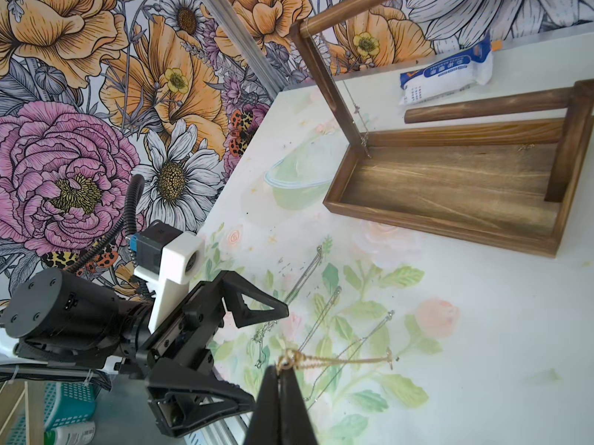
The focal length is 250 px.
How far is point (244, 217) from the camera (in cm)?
65.6
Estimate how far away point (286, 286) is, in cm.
48.5
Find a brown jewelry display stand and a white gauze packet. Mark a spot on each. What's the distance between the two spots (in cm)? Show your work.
Brown jewelry display stand: at (481, 183), depth ≈ 35.0 cm
White gauze packet: at (464, 70), depth ≈ 40.7 cm
Offset in the image plane ≈ 18.4 cm
Depth offset = 40.7 − 35.0 = 5.7 cm
Distance = √(offset in the image plane² + depth offset²) = √(18.4² + 5.7²) = 19.3 cm
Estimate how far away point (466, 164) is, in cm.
37.3
